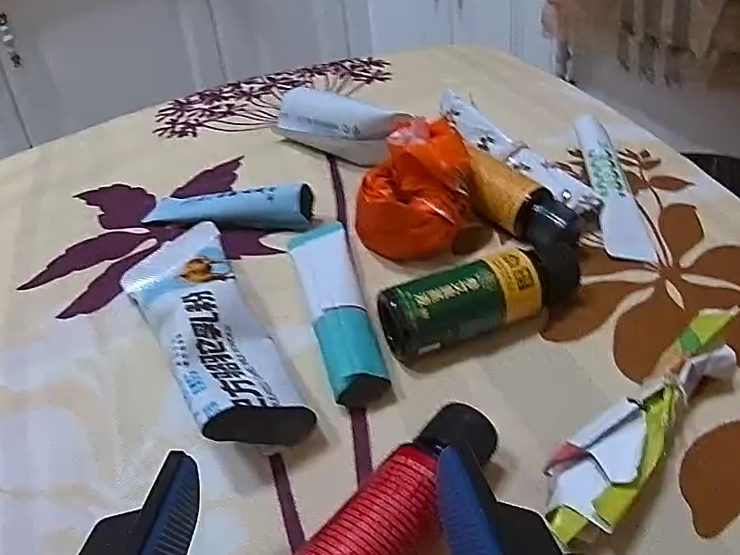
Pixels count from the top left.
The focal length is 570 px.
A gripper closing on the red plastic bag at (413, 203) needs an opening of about 42 millimeters.
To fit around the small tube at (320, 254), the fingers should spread 18 millimeters.
